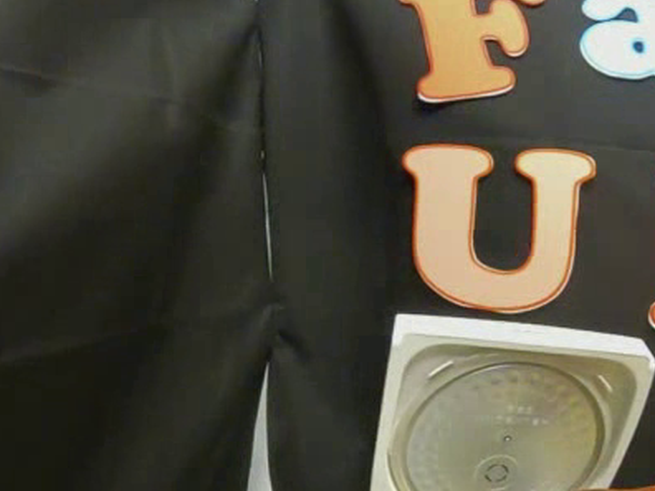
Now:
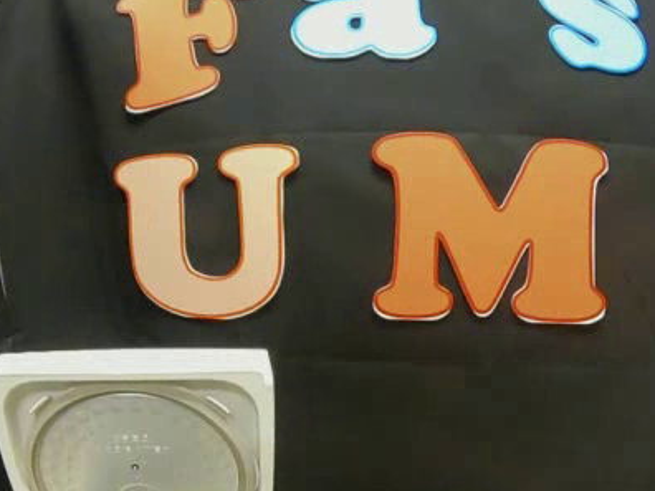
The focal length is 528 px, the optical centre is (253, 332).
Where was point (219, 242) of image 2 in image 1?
[507, 238]
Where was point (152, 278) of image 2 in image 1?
[434, 265]
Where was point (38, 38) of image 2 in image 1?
[312, 17]
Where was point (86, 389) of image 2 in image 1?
[492, 356]
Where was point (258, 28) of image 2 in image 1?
[548, 38]
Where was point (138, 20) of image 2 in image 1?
[424, 12]
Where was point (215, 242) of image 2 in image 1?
[504, 237]
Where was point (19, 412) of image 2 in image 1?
[413, 374]
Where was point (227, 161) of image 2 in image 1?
[524, 161]
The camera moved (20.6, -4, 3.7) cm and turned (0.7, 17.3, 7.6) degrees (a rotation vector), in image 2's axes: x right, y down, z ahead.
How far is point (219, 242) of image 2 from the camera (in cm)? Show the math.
In image 1: (507, 238)
Lens distortion: too large to triangulate
Depth by eye ≈ 86.6 cm
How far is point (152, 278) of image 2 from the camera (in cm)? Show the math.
In image 1: (434, 265)
Lens distortion: too large to triangulate
Depth by eye ≈ 93.3 cm
